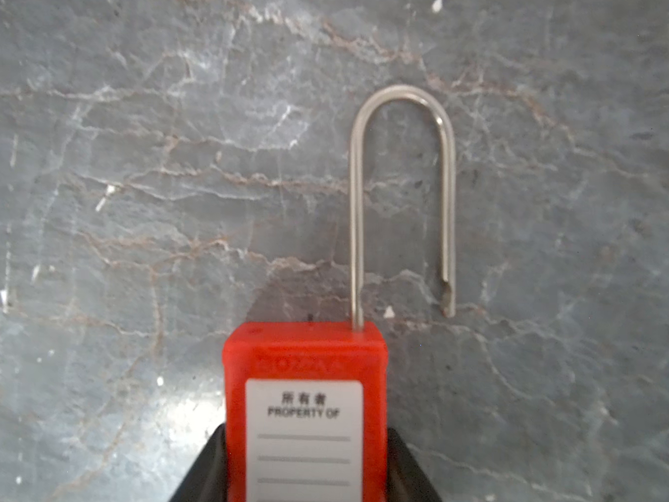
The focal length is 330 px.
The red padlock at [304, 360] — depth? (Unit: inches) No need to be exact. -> About 3 in.
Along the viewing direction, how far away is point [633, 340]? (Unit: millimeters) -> About 100 mm.
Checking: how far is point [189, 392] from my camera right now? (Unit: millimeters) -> About 97 mm.
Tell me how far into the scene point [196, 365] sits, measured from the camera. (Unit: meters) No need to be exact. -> About 0.10 m.
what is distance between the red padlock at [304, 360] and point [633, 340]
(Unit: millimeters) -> About 93 mm.
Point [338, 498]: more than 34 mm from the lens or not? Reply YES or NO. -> YES.
